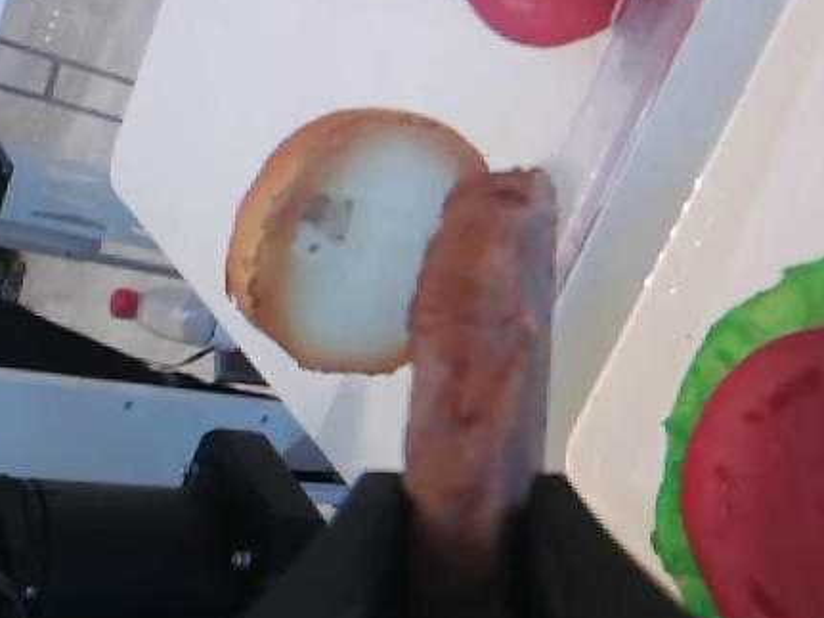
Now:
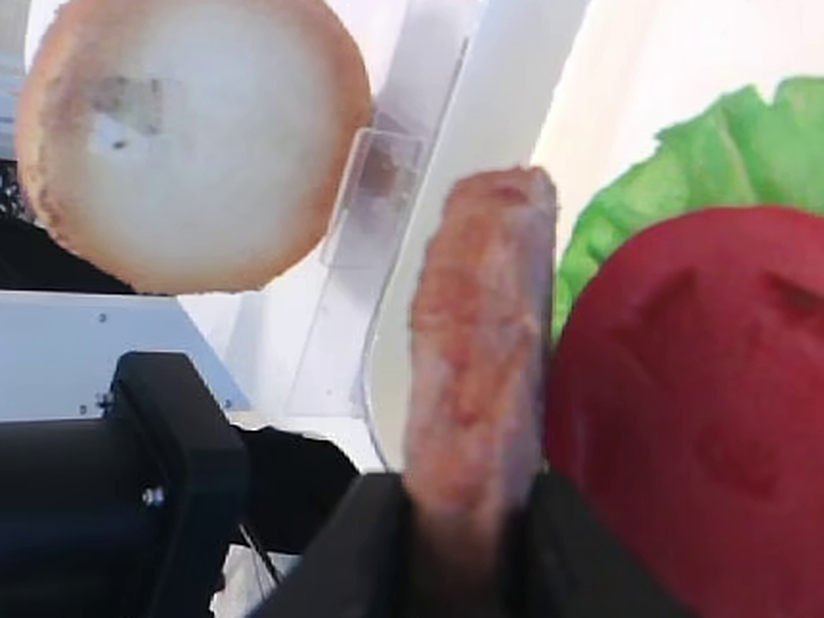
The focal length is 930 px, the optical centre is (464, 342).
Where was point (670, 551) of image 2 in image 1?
[796, 588]
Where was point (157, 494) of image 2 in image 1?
[245, 557]
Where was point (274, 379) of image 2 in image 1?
[370, 460]
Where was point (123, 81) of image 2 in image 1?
[326, 199]
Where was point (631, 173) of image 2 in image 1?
[758, 297]
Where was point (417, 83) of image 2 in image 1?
hidden
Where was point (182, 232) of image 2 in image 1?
[346, 322]
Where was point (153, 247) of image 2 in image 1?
[323, 333]
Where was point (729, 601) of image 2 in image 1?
out of view
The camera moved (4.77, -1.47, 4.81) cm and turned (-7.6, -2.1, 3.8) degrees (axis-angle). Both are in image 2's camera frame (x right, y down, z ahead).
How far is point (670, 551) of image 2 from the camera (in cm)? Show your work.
Same point in image 1: (796, 588)
Lens distortion: small
With the camera's turn undone = (796, 588) rotated by (7.6, 2.1, -3.8) degrees = (838, 439)
Shift in x = 838 − 670 = 168 px
Pixels from centre = 838 − 464 = 374 px
Depth = (focal length × move right − pixels from centre × move ahead) / shift = (930 × 4.77 − 374 × 4.81) / 168 = (4436.1 − 1798.94) / 168 = 2637.16 / 168 = 15.7 cm
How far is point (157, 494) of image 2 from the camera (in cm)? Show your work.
Same point in image 1: (245, 557)
Lens distortion: small
With the camera's turn undone = (245, 557) rotated by (7.6, 2.1, -3.8) degrees = (295, 442)
Shift in x = 295 − 157 = 138 px
Pixels from centre = 295 − 464 = -169 px
Depth = (focal length × move right − pixels from centre × move ahead) / shift = (930 × 4.77 − (-169) × 4.81) / 138 = (4436.1 − (-812.89)) / 138 = 5248.99 / 138 = 38.0 cm
